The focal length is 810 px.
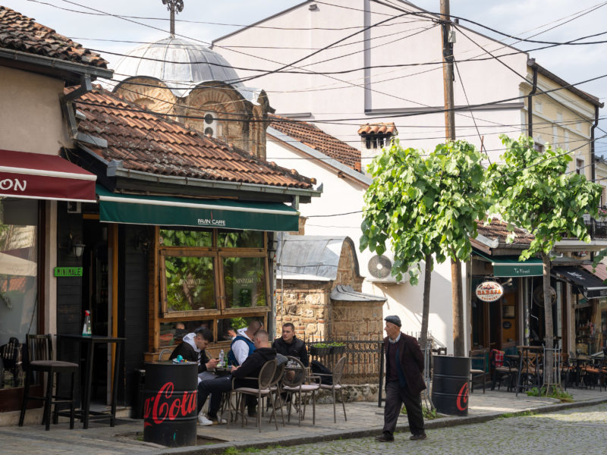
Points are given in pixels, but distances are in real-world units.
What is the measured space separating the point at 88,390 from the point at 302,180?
18.9ft

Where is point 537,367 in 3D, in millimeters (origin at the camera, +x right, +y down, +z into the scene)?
(5342, 3195, 18406)

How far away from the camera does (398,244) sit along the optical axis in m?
13.6

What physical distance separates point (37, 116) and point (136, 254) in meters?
2.46

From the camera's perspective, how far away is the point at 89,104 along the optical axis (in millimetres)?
12832

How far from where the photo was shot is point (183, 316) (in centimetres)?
1222

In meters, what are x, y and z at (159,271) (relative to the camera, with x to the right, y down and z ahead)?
(-2.14, 0.65, 11.96)

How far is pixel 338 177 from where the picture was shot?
898 inches

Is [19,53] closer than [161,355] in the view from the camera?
Yes

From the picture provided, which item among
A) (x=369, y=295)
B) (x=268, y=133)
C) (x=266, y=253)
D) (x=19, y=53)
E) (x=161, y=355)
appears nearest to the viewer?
(x=19, y=53)

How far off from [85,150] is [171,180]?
4.15 feet

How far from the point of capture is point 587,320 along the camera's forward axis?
3004cm

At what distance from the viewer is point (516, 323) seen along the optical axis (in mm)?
24490

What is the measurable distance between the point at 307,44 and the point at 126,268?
20316 millimetres

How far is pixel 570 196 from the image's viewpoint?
55.4 feet

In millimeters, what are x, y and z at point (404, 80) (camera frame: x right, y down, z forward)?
(3642, -5280, 28974)

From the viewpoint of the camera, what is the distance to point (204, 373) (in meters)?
11.5

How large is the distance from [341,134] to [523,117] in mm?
7221

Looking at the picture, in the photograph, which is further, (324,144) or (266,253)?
(324,144)

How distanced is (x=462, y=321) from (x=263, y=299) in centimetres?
463

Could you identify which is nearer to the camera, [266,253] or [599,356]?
[266,253]

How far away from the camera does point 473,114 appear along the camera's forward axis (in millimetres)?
27346

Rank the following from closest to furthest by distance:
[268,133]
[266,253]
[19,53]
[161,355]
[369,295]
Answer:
1. [19,53]
2. [161,355]
3. [266,253]
4. [369,295]
5. [268,133]
